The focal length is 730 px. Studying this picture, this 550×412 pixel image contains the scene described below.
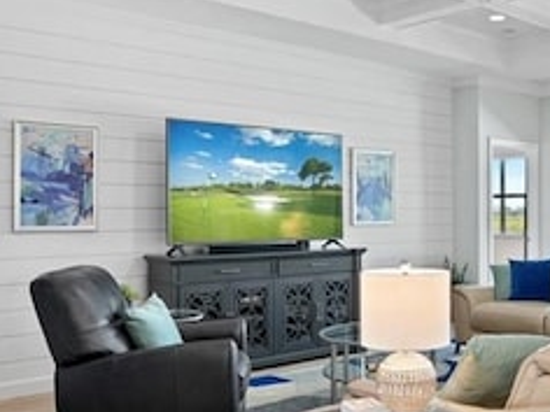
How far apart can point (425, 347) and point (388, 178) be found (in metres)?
4.93

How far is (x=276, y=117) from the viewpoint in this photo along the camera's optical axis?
6467mm

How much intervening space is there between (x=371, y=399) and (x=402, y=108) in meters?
5.12

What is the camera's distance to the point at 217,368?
367 centimetres

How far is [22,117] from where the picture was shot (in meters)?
5.44

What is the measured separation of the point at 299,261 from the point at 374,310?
12.3ft

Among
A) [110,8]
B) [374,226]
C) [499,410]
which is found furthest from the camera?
[374,226]

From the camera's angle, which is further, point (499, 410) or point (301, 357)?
point (301, 357)

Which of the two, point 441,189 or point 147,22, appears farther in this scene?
point 441,189

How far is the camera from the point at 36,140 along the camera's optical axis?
215 inches

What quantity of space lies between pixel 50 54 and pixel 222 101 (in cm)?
130

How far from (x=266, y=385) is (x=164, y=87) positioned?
2403 millimetres

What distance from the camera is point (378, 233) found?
23.4 ft

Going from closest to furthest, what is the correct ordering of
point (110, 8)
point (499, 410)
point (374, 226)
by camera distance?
1. point (499, 410)
2. point (110, 8)
3. point (374, 226)

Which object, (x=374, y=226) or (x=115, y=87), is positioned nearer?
(x=115, y=87)

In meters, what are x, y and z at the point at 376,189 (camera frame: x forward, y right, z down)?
(7.10, 1.00, -0.16)

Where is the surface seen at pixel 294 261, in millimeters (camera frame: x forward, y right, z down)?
(6089, 188, 462)

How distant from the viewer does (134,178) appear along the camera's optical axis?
19.2 ft

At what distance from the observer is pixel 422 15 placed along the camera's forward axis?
5768mm

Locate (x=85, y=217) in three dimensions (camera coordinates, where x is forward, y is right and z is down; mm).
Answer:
(5607, -1282, 88)

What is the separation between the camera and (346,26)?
5.91 m

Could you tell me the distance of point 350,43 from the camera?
6316 mm

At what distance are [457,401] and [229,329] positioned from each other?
2.08 metres
